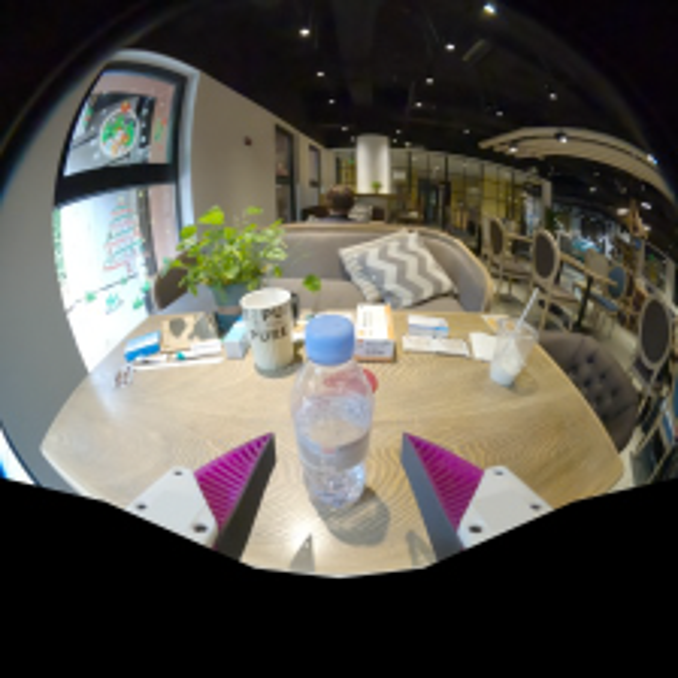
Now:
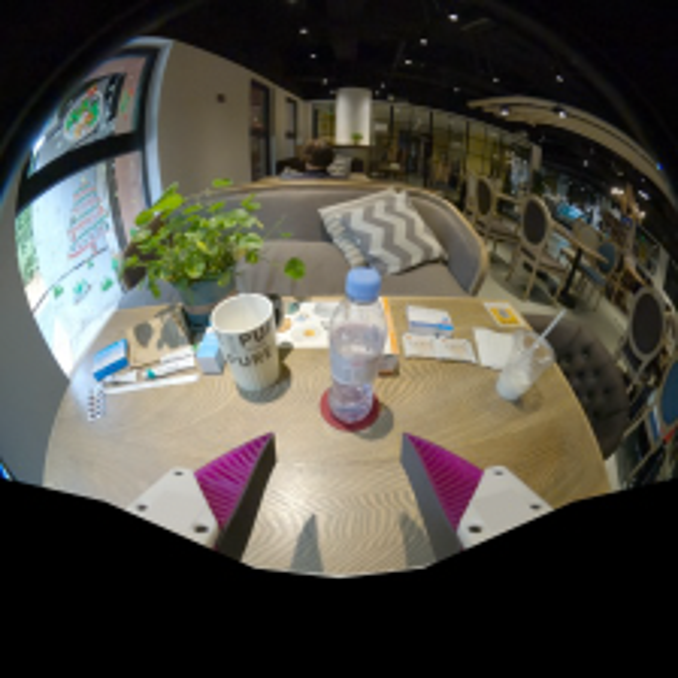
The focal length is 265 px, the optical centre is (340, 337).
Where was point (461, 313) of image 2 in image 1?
[459, 322]
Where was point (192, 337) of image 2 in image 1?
[220, 333]
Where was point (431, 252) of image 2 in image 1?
[441, 286]
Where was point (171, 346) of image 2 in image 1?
[201, 338]
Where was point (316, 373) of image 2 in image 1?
hidden
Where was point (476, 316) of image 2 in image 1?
[474, 325]
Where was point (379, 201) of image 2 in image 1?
[393, 241]
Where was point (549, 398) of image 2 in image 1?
[545, 385]
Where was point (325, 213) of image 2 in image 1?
[344, 253]
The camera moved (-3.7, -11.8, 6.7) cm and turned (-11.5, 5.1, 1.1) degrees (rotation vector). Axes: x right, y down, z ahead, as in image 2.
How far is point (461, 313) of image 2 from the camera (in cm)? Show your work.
Match in image 1: (459, 322)
Lens distortion: too large to triangulate
Depth by eye ≈ 58.7 cm
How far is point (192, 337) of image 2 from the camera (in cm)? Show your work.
Match in image 1: (220, 333)
Lens distortion: too large to triangulate
Depth by eye ≈ 48.8 cm
